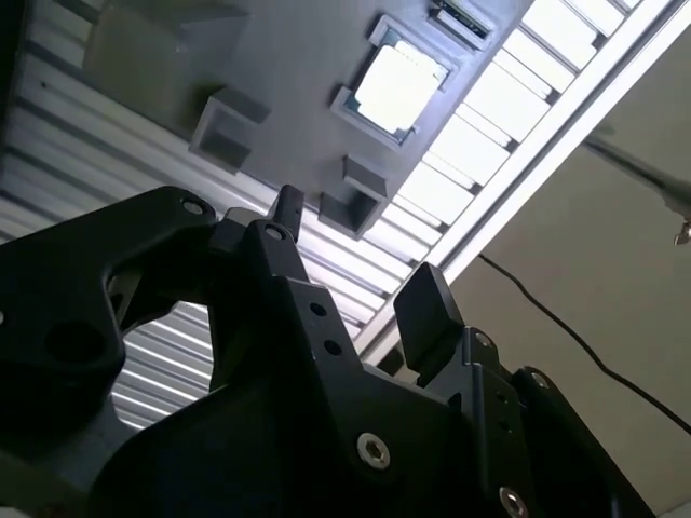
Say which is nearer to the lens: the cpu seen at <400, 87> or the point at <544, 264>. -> The cpu seen at <400, 87>
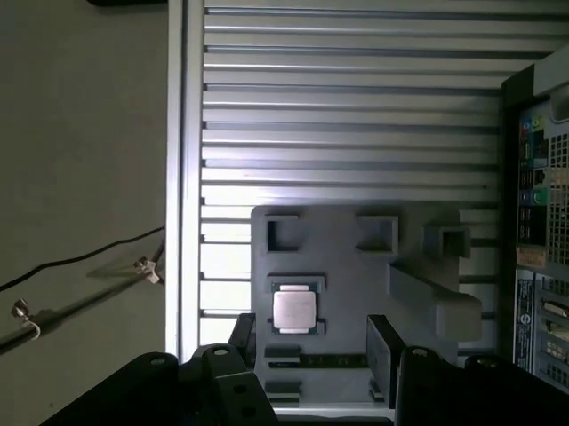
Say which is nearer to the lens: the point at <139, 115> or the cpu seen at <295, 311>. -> The cpu seen at <295, 311>
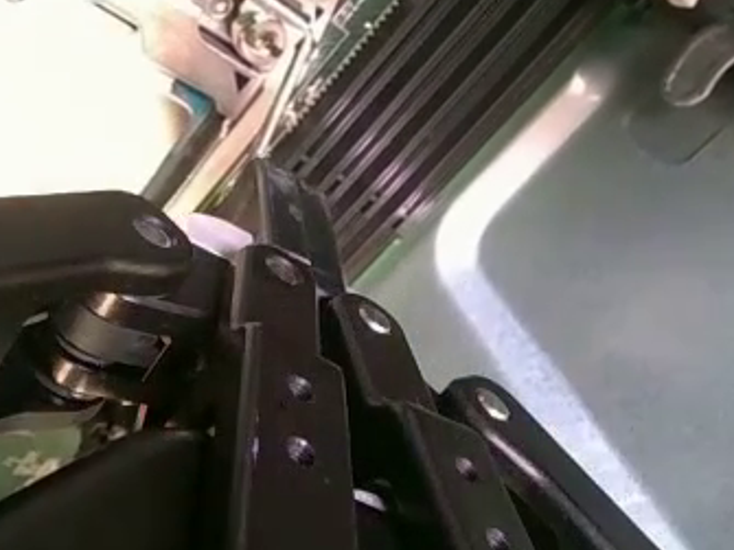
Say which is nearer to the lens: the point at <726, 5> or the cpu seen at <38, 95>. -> The cpu seen at <38, 95>
